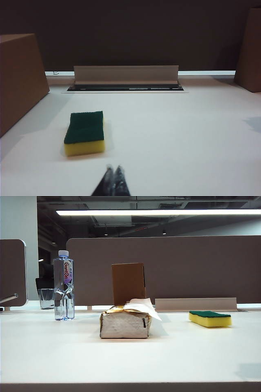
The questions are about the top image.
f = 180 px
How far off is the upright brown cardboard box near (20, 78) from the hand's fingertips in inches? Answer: 17.2 in
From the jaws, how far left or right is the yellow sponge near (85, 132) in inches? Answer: 3.3 in left
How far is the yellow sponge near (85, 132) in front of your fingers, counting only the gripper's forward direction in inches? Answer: 7.8 in
